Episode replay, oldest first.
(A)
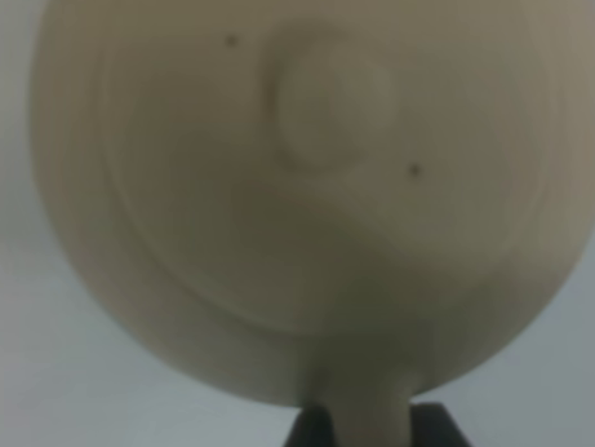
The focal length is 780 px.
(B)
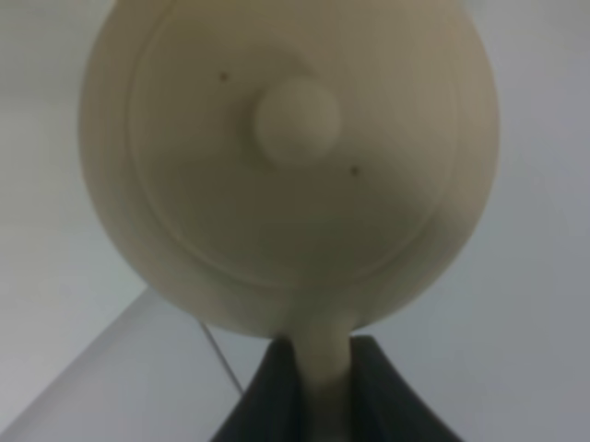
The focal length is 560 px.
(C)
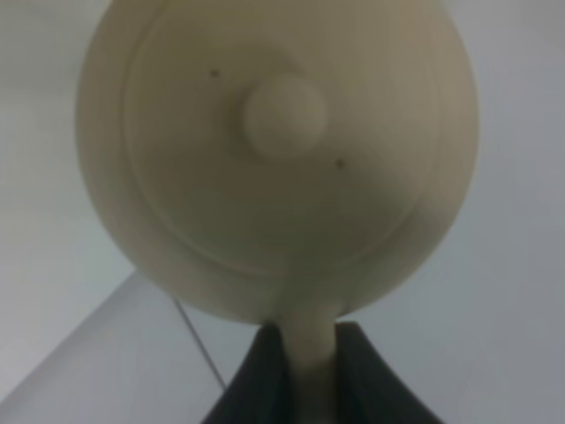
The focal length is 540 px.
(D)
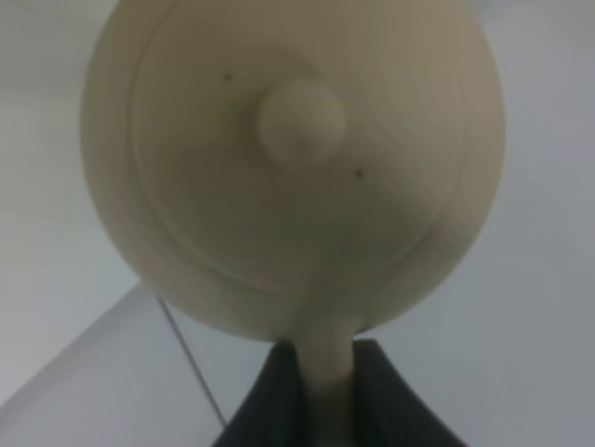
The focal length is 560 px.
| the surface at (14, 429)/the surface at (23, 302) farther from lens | surface at (14, 429) |
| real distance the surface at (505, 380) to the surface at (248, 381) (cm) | 15.3 |
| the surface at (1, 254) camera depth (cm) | 27.9 |
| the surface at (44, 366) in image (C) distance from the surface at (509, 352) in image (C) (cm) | 30.5 |
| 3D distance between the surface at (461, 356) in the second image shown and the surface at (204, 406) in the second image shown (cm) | 16.4 |
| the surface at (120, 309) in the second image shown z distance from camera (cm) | 38.2 |
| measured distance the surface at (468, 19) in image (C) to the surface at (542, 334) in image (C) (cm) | 18.8 |
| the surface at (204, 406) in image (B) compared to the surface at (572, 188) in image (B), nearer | surface at (572, 188) in image (B) |
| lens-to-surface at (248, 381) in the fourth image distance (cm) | 35.6 |
